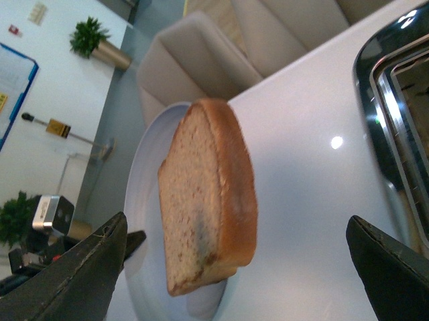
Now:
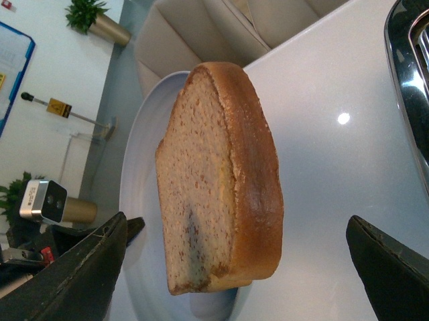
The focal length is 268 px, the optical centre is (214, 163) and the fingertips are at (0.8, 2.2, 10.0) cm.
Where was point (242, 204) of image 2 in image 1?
[226, 205]
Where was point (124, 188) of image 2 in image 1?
[128, 204]
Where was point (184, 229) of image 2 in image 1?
[183, 234]
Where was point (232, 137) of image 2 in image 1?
[219, 157]
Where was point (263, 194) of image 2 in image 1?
[242, 198]
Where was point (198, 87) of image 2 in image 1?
[195, 118]
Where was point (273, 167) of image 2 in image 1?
[250, 179]
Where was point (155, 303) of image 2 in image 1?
[155, 307]
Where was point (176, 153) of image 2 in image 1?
[177, 170]
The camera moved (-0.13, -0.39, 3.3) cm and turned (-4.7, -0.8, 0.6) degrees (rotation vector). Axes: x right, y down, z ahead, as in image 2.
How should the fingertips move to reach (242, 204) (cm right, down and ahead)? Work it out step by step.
Same point in image 1: (226, 205)
Lens distortion: small
With the camera's turn undone = (226, 205) rotated by (4.7, 0.8, -0.6) degrees = (230, 183)
Shift in y = 183 - 204 = -21 px
Pixels from centre = 183 - 163 = 20 px
Depth = (focal length * move down - pixels from centre * move ahead) / shift = (268 * (-0.39) - 20 * 3.3) / (-21) = (-104.52 - 66) / (-21) = -170.52 / (-21) = 8.1 cm
Right of the camera = (x - centre x) * depth / focal length = (242 - 214) * 8.1 / 268 = 0.8 cm
Down from the camera = (y - centre y) * depth / focal length = (204 - 163) * 8.1 / 268 = 1.2 cm
From the fingertips = (right, down, depth) - fingertips = (0.8, 1.2, 8.1) - (0.8, 2.2, 10.0) = (0.0, -1.0, -1.9) cm
Would the fingertips close on that exact spot? no
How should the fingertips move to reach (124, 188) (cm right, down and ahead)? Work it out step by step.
Same point in image 1: (128, 204)
Lens distortion: small
With the camera's turn undone = (128, 204) rotated by (4.7, 0.8, -0.6) degrees = (133, 182)
Shift in x = 133 - 124 = 9 px, too small to triangulate
Depth by eye ~ 27.5 cm
Right of the camera = (x - centre x) * depth / focal length = (124 - 214) * 27.5 / 268 = -9.2 cm
Down from the camera = (y - centre y) * depth / focal length = (188 - 163) * 27.5 / 268 = 2.6 cm
From the fingertips = (right, down, depth) - fingertips = (-9.2, 2.6, 27.5) - (0.8, 2.2, 10.0) = (-10.0, 0.4, 17.5) cm
Would the fingertips close on that exact spot? no
